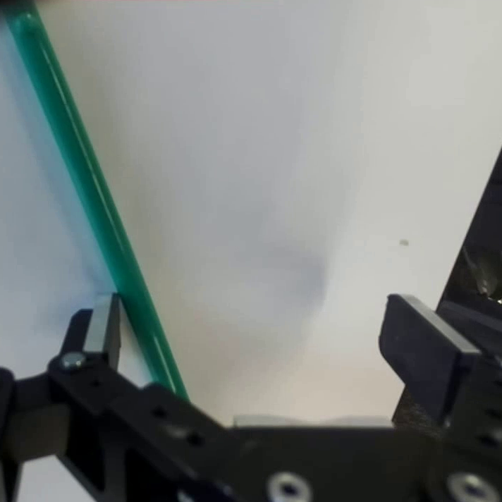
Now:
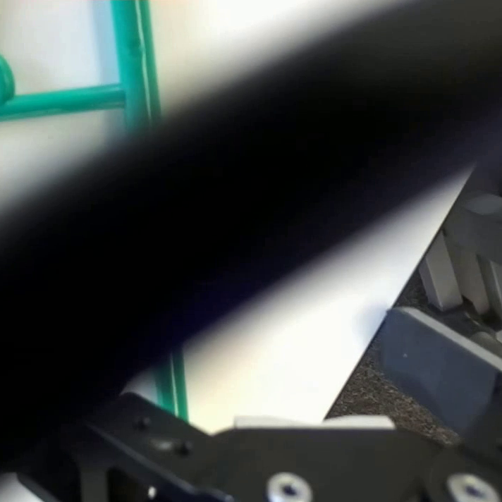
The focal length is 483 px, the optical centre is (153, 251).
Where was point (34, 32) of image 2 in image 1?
out of view
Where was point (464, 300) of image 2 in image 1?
hidden
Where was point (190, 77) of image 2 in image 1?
out of view
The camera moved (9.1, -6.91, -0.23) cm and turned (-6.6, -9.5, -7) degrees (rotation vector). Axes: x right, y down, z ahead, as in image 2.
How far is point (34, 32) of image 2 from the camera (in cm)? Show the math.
Same point in image 1: out of view, so can't triangulate
Estimated depth: about 11.8 cm
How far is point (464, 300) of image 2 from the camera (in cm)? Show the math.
Same point in image 1: hidden, so can't triangulate
Estimated depth: about 89.1 cm
